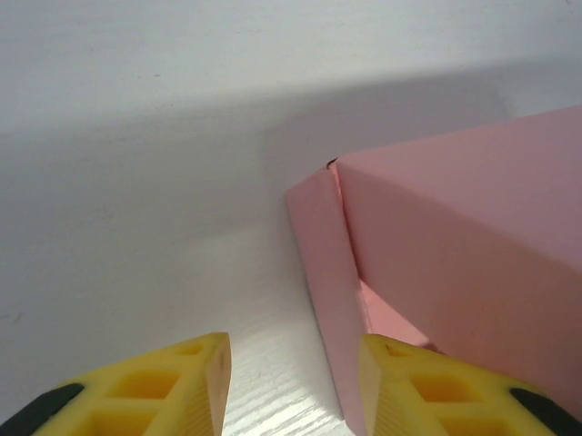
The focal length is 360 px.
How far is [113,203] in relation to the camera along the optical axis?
12.3 cm

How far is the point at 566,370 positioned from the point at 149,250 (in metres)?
0.117

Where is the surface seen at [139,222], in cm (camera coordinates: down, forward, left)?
(0.2, 12.6, 5.2)

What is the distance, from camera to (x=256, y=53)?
0.485 ft

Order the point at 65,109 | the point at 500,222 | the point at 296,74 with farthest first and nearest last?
the point at 296,74 > the point at 65,109 > the point at 500,222

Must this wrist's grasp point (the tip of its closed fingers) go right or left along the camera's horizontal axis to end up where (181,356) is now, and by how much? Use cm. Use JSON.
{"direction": "left", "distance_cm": 2.5}

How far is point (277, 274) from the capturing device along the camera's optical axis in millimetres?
141

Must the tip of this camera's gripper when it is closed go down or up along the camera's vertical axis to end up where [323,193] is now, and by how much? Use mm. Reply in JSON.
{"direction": "up", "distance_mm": 42}

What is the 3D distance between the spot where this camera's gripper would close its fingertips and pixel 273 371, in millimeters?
51

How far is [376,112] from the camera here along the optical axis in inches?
6.53

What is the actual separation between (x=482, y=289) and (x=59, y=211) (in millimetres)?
124

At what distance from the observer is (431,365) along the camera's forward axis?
0.071 metres

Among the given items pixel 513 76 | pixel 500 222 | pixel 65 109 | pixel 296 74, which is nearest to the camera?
pixel 500 222

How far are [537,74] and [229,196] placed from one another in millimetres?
200

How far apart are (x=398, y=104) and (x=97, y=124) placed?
0.131 metres

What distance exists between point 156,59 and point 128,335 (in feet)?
0.331

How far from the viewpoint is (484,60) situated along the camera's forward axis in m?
0.195

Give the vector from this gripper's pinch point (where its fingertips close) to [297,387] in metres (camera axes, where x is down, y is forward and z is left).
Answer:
(0.032, 0.046, -0.002)

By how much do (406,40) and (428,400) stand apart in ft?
0.549

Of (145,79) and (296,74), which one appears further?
(296,74)

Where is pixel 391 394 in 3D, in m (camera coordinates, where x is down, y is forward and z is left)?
(0.031, 0.063, -0.018)

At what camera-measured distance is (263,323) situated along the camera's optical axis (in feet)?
0.450

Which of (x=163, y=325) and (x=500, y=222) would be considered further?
(x=163, y=325)

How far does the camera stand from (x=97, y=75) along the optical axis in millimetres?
126

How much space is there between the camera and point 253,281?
5.42 inches

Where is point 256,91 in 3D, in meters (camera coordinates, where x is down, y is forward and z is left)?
(-0.052, 0.146, 0.013)

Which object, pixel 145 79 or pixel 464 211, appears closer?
pixel 464 211
